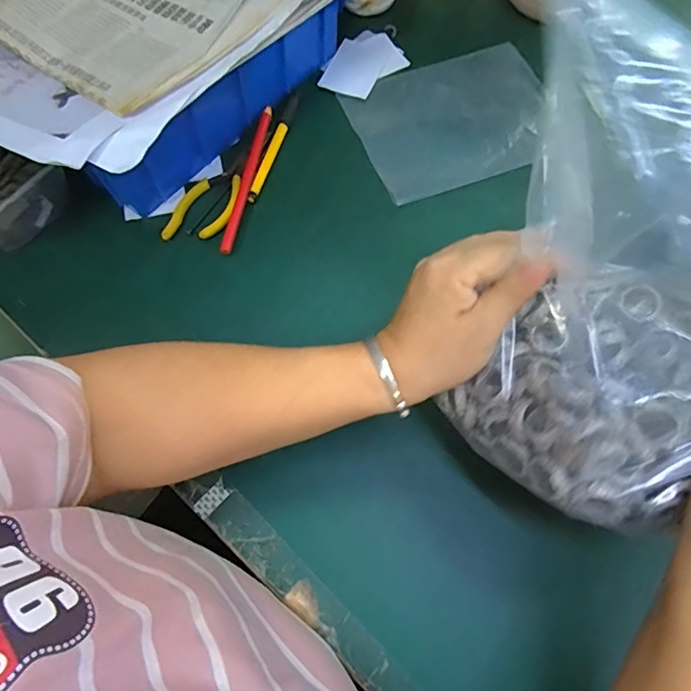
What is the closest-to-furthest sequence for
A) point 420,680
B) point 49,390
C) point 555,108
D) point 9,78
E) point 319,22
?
point 555,108 → point 49,390 → point 420,680 → point 9,78 → point 319,22

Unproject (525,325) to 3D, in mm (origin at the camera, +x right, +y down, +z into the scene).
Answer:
(110, -12, 295)

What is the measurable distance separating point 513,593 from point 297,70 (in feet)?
1.583

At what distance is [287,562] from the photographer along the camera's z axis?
0.330 metres

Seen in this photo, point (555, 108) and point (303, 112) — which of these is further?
point (303, 112)

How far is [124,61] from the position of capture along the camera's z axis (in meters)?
0.361

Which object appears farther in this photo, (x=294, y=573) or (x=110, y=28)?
(x=110, y=28)

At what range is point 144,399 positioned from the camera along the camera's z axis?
0.256m

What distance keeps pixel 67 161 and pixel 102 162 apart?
0.82 inches

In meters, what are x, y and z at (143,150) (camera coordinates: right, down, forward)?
(-0.139, -0.134, 0.333)

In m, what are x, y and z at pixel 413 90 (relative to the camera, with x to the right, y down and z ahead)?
(0.068, -0.254, 0.483)

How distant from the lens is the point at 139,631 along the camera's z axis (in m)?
0.197

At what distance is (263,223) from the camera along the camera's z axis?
1.404 ft

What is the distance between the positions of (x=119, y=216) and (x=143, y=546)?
29.1 cm

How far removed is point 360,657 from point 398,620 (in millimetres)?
33

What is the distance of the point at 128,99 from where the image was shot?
343mm

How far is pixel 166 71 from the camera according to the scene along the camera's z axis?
0.358 metres

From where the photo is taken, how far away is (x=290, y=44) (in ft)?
1.390

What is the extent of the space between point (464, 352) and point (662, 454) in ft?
0.366

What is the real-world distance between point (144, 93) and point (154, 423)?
242 millimetres

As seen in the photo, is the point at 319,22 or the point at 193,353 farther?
the point at 319,22

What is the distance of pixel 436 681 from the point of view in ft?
1.016

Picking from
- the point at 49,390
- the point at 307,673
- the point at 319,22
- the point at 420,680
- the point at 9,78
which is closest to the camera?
the point at 49,390
